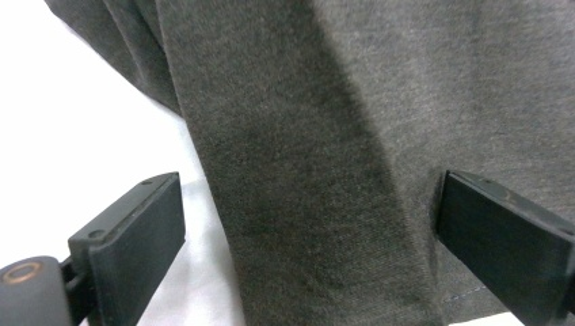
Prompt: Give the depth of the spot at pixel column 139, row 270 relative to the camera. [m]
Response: That's 0.066 metres.

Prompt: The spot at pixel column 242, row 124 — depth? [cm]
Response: It's 7.2 centimetres away.

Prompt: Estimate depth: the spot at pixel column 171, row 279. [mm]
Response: About 103 millimetres.

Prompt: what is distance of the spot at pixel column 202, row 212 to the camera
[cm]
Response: Looks like 11.1 centimetres.

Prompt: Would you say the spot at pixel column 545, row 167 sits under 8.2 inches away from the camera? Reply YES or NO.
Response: YES

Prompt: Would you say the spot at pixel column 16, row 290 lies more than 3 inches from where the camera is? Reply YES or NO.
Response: NO

